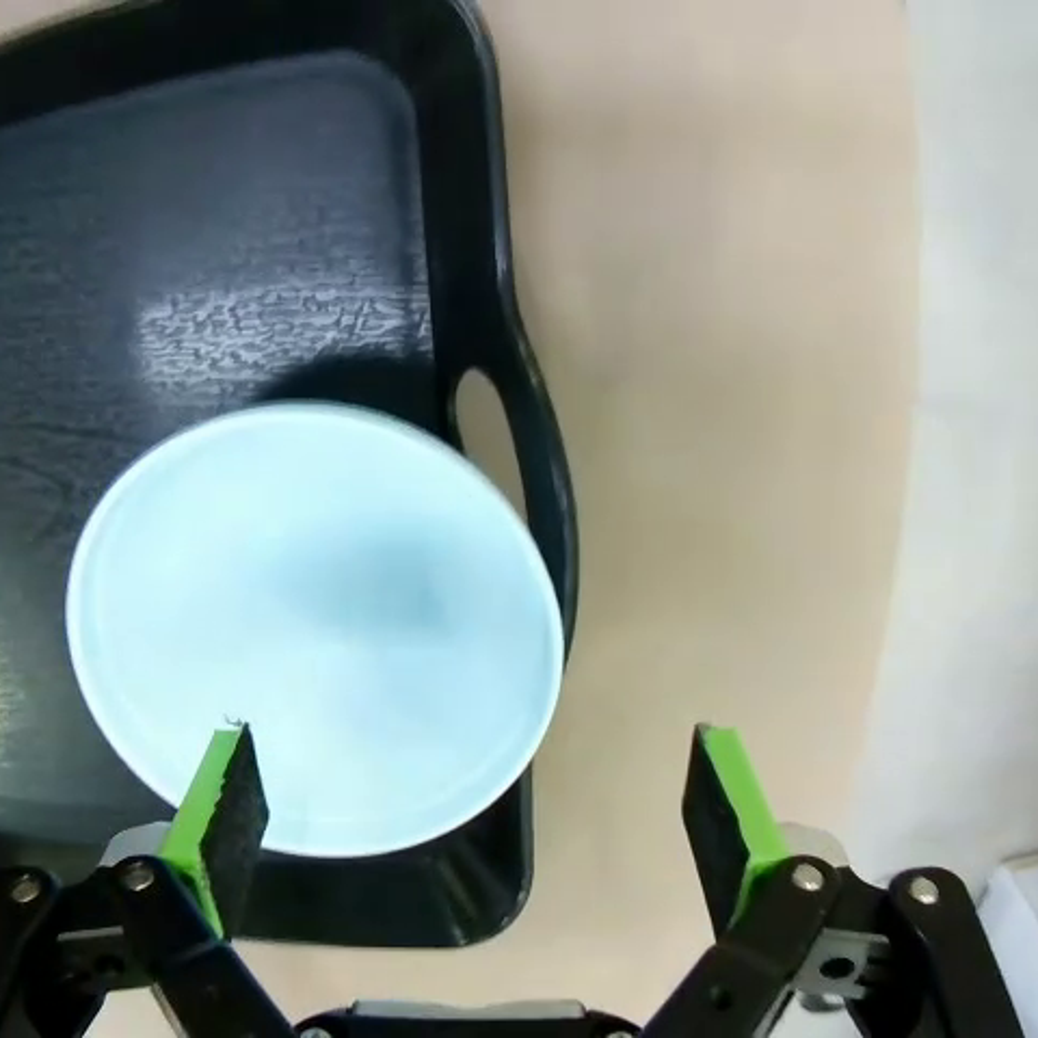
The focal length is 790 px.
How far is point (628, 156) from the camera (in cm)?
17.6
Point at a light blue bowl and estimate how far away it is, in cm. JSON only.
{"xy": [316, 628], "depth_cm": 17.0}
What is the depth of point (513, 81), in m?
0.170
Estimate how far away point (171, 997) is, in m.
0.077
